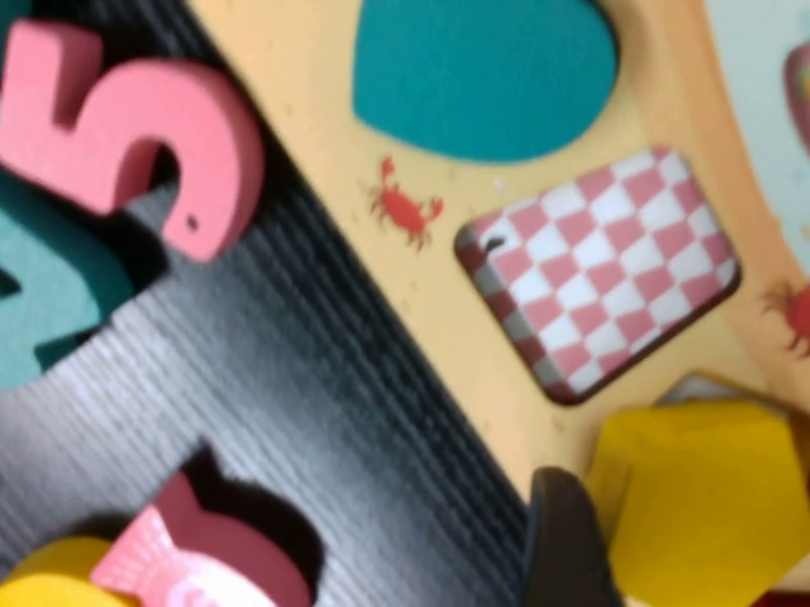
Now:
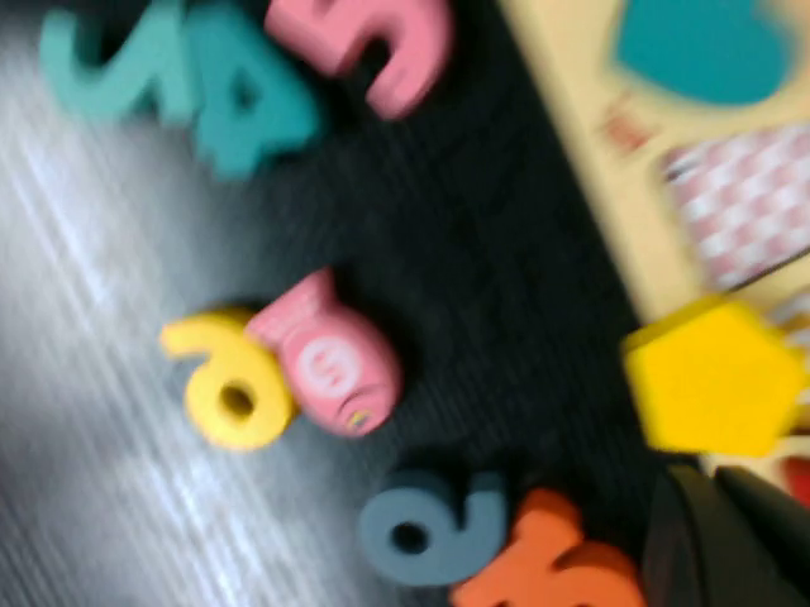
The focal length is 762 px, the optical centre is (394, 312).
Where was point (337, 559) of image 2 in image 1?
out of view
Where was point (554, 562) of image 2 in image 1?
out of view
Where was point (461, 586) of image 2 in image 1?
out of view
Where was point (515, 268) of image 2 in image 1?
[417, 424]
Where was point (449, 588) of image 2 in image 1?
out of view
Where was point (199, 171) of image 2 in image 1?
out of view
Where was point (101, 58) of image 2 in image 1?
out of view
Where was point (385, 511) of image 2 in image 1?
out of view
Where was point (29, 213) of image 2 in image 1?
out of view
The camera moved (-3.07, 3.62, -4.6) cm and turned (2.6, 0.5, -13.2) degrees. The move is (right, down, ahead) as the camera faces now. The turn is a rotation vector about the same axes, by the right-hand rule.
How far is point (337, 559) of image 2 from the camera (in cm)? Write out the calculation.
In image 1: out of view, so can't triangulate
Estimated depth ≈ 20.9 cm
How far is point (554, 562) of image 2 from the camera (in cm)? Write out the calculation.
In image 1: out of view, so can't triangulate
Estimated depth ≈ 19.0 cm
